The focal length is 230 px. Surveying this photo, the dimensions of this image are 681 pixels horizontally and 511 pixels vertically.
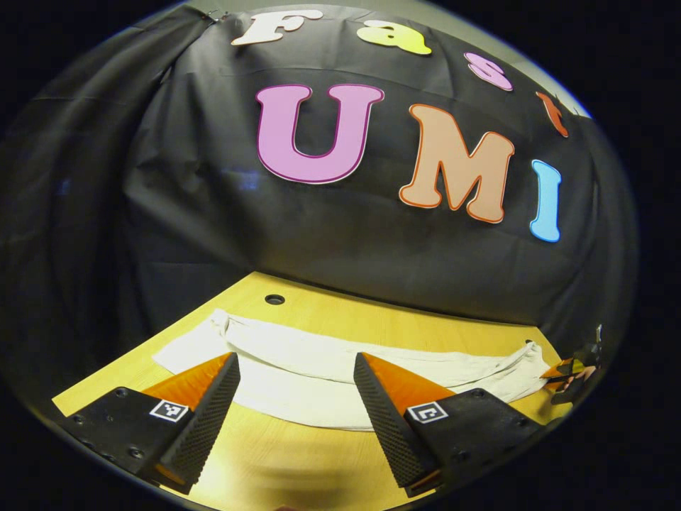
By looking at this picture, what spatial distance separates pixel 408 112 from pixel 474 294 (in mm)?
566

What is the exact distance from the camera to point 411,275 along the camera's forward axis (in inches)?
22.92

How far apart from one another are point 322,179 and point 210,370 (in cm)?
47.8

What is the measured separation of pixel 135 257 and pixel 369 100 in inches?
33.20

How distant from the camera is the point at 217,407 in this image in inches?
3.02

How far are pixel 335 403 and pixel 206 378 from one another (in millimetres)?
276

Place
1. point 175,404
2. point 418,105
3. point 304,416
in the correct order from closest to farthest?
point 175,404, point 304,416, point 418,105

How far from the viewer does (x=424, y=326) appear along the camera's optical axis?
1.848ft

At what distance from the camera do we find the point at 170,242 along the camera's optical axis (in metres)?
0.54

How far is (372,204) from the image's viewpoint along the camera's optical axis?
51.1cm

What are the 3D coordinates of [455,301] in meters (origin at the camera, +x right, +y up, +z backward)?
(0.340, -0.147, -0.595)

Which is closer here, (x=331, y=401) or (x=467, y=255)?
(x=331, y=401)

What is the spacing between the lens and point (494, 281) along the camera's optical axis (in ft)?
1.82

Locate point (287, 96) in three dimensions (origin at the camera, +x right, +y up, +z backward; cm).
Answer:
(-10.0, 41.9, -39.5)

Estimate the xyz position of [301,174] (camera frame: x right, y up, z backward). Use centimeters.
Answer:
(-8.3, 21.1, -48.8)

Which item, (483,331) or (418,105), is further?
(483,331)

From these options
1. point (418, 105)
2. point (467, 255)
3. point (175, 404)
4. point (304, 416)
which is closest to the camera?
point (175, 404)

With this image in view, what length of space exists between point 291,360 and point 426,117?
0.64 metres

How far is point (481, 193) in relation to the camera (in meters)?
0.47

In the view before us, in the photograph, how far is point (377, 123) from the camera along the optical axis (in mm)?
421

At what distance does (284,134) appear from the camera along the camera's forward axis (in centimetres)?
44.3

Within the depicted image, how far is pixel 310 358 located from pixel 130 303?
637 mm

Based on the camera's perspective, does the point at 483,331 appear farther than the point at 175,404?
Yes
